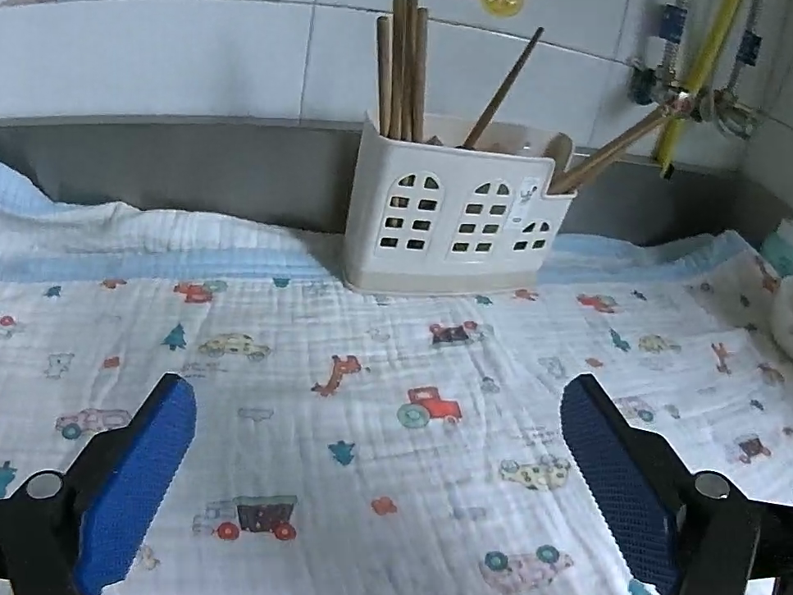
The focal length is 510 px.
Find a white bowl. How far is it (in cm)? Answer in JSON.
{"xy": [790, 313], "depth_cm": 41.3}
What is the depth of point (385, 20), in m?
0.279
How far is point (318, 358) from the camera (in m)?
0.352
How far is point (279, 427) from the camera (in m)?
0.293
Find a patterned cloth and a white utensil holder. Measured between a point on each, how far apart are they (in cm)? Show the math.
Patterned cloth: pixel (380, 576), depth ≈ 21.8 cm
White utensil holder: pixel (444, 217), depth ≈ 39.8 cm
Offset in the image plane ≈ 19.6 cm
Depth offset = 39.8 - 21.8 = 18.0 cm
Straight-line distance = sqrt(offset in the image plane^2 + depth offset^2) = sqrt(19.6^2 + 18.0^2) = 26.6 cm
